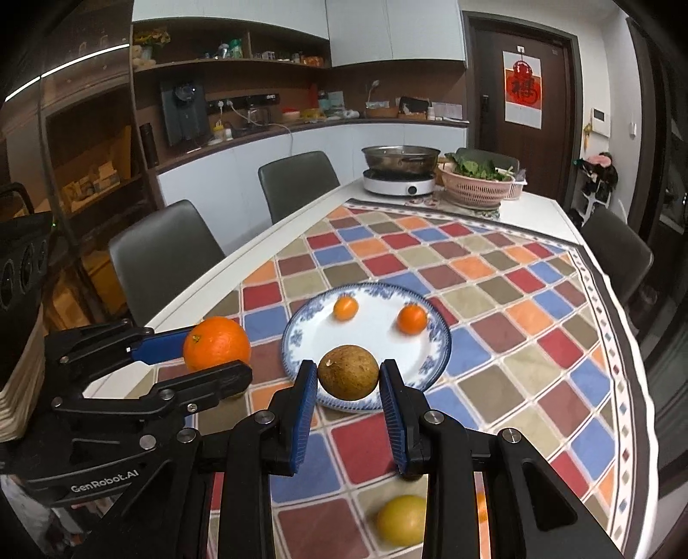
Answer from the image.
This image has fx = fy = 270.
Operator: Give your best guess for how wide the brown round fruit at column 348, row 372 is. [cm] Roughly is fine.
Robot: Approximately 3 centimetres.
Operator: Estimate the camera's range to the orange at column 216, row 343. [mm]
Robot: Approximately 122 millimetres.
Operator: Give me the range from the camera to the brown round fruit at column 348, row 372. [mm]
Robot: Approximately 107 millimetres.
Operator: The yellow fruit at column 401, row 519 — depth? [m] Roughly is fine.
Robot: Approximately 0.14 metres.
